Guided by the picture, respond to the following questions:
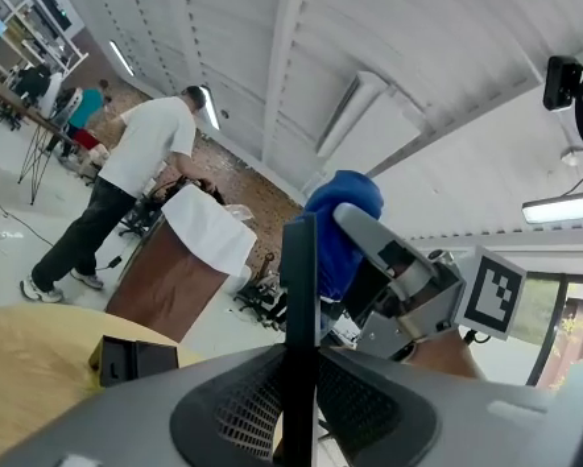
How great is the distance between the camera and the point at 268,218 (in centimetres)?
434.1

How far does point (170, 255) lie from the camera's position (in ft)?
2.597

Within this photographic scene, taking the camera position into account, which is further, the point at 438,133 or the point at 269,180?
the point at 269,180

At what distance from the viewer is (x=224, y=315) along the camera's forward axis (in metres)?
2.743

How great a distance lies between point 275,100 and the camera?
8.602 feet

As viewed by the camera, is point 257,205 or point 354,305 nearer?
point 354,305

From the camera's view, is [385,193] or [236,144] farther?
[236,144]

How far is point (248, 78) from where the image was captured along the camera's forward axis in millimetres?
2630

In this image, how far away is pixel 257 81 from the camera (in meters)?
2.596

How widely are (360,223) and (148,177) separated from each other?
1.405 meters

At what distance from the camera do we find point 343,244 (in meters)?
0.186

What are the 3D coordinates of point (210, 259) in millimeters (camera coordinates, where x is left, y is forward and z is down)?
(358, 839, 109)

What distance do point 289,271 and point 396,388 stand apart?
77 mm

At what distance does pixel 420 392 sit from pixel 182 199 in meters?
0.908

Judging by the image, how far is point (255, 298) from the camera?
3.473 meters

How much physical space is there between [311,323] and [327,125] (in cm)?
257.1

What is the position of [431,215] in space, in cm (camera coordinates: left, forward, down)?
(-210.9, 262.9, -30.5)

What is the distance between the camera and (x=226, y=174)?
427.2 centimetres

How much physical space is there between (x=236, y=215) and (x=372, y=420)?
1361mm

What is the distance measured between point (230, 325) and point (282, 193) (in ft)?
10.018

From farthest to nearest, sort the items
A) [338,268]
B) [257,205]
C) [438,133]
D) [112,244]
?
[257,205], [112,244], [438,133], [338,268]

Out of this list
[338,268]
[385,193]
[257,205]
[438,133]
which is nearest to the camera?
[338,268]

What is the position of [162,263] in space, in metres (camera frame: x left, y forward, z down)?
(0.564, 0.783, 0.121)
